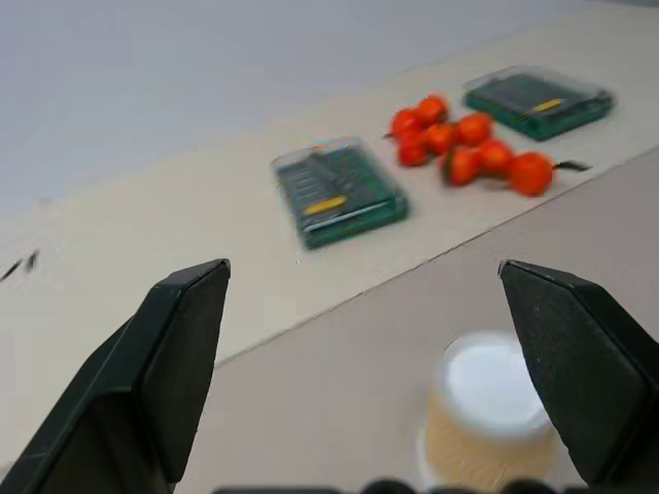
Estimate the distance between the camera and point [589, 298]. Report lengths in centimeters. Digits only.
7.3
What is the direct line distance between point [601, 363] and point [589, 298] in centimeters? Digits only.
1.2
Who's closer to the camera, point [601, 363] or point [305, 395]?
point [601, 363]
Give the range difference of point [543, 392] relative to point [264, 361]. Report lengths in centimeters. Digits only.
-21.7
